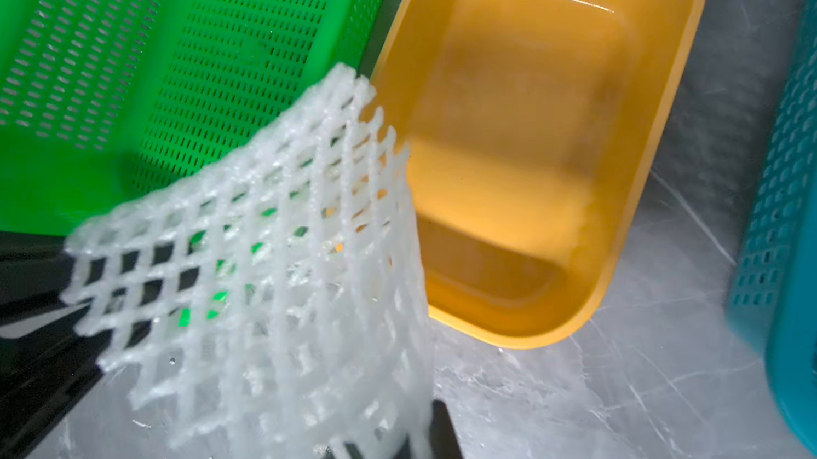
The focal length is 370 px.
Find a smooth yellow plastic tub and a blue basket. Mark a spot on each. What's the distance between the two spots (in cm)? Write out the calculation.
Smooth yellow plastic tub: at (533, 58), depth ≈ 27.5 cm
Blue basket: at (810, 338), depth ≈ 13.6 cm
Difference in the image plane ≈ 16.1 cm
Depth difference = 27.5 − 13.6 = 13.9 cm
Straight-line distance = √(difference in the image plane² + depth difference²) = √(16.1² + 13.9²) = 21.3 cm
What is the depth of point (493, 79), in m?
0.279
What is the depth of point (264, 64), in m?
0.322
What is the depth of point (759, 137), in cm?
24.2
